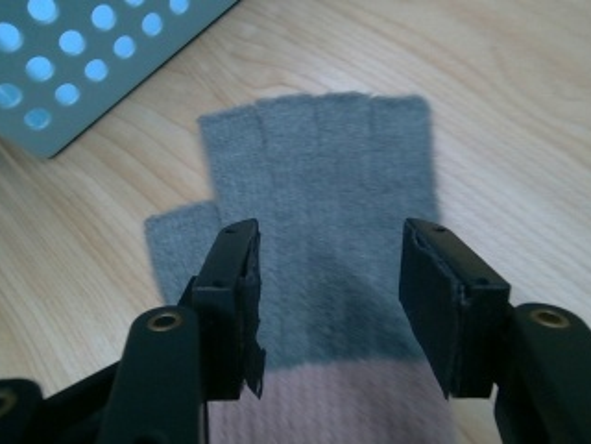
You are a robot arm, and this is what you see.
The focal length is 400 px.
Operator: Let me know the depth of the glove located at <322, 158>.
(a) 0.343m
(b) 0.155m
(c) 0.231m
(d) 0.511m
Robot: b
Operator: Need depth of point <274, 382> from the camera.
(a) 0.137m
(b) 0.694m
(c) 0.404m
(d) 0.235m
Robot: a
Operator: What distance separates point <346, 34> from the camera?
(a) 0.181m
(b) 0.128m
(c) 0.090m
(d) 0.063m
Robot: a
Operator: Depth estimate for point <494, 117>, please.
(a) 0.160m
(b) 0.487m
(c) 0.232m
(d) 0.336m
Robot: a
